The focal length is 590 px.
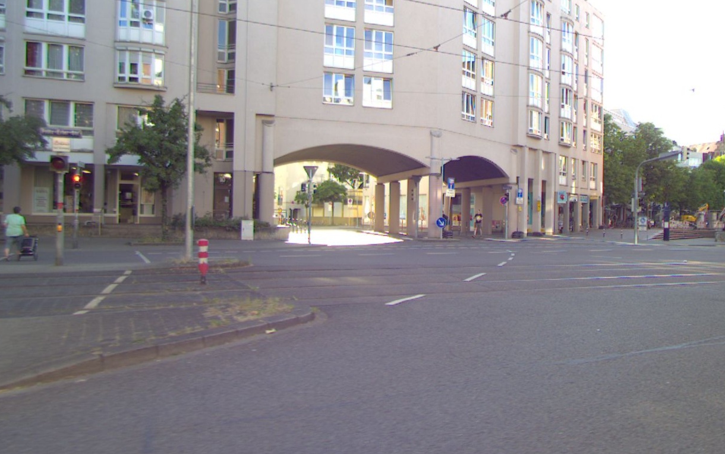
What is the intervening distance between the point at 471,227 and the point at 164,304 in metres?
37.1

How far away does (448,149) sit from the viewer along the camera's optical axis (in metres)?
36.5

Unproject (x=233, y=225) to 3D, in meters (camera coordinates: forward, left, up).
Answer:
(31.06, 6.61, 0.07)

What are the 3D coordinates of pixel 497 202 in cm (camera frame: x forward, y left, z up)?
(5081, -1203, 209)

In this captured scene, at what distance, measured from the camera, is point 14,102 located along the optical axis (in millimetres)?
29634

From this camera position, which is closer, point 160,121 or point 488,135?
point 160,121

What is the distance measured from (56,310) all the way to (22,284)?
3217 millimetres

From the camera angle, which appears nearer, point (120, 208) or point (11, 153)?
point (11, 153)

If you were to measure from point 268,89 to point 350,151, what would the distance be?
1005cm

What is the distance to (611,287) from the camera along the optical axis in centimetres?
1071

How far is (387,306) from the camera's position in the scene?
8.36 meters

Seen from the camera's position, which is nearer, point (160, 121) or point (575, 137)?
point (160, 121)

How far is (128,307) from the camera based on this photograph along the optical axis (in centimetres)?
785

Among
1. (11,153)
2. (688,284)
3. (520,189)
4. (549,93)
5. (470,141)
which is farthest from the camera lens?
(549,93)

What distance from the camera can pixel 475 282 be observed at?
37.5 ft

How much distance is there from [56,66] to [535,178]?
3239 cm

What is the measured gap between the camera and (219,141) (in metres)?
34.0

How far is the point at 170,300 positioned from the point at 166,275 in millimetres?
3245

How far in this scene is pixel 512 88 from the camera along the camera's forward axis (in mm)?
42109

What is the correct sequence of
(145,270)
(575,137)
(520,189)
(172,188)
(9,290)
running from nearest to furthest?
(9,290) < (145,270) < (172,188) < (520,189) < (575,137)

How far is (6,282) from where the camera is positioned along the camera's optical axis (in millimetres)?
10472

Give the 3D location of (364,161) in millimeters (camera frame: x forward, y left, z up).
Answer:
(44574, -258, 4806)

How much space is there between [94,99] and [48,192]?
5.94 m
